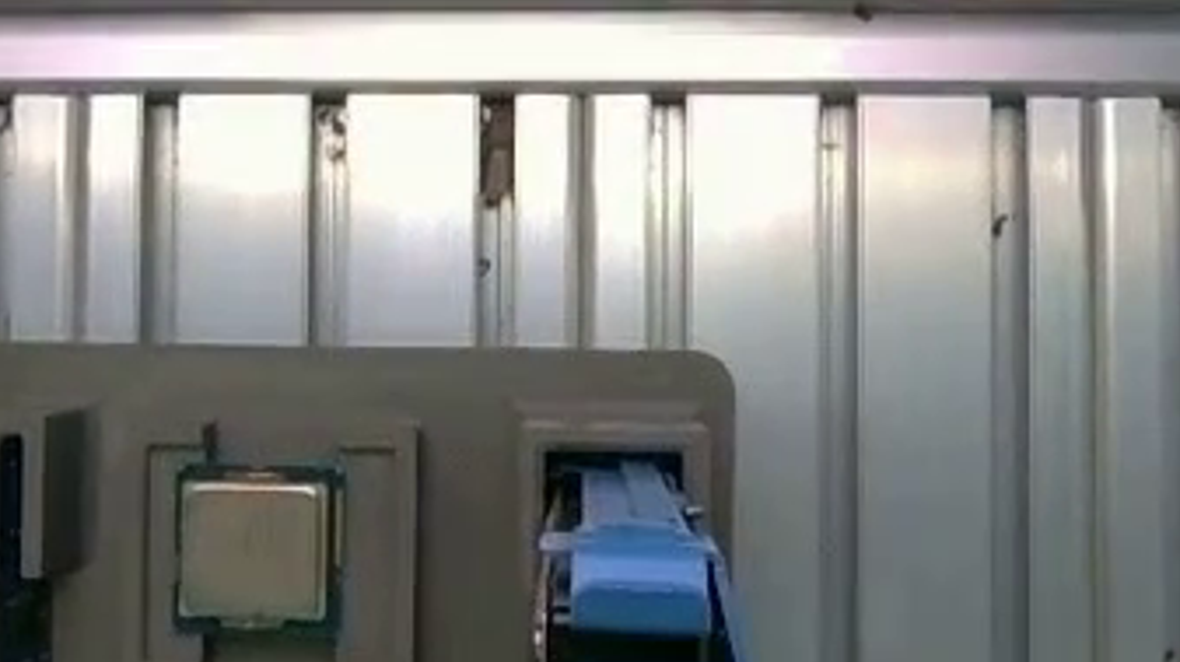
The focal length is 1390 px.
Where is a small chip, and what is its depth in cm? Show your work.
Position in the image: (250, 530)
Opposite edges: (253, 474), (253, 625)
Size in pixels = 625 - 474 = 151 px
Real size: about 3.3 cm
Depth = focal length * real size / size in pixels = 1390 * 3.3 / 151 = 30.4 cm
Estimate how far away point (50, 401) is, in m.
0.32
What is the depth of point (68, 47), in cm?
33.0
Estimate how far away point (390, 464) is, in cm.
30.8
